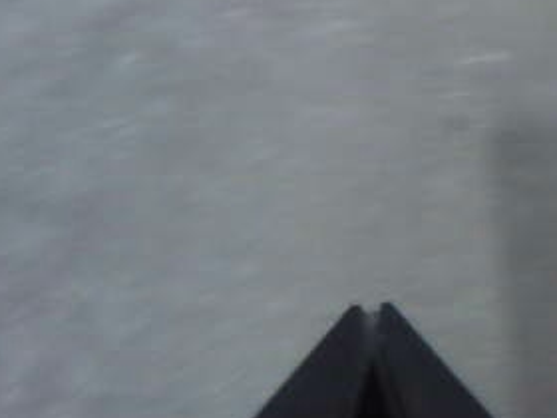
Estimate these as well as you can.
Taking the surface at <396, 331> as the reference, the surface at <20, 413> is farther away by 26.8 cm.
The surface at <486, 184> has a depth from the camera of 46.6 cm.
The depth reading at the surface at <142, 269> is 43.9 cm.
